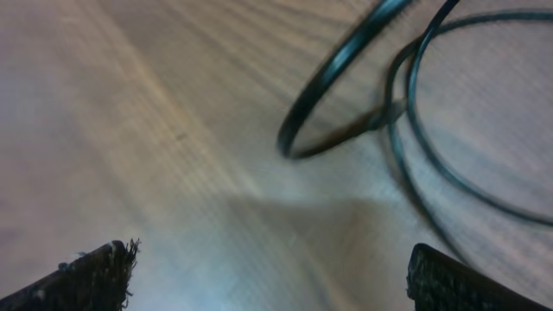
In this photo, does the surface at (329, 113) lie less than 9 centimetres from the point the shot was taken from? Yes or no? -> no
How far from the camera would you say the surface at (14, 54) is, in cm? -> 22.1 centimetres
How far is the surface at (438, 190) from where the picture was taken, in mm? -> 159 millimetres
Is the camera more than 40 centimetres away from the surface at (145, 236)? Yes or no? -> no
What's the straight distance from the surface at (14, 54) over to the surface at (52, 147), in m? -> 0.084 metres
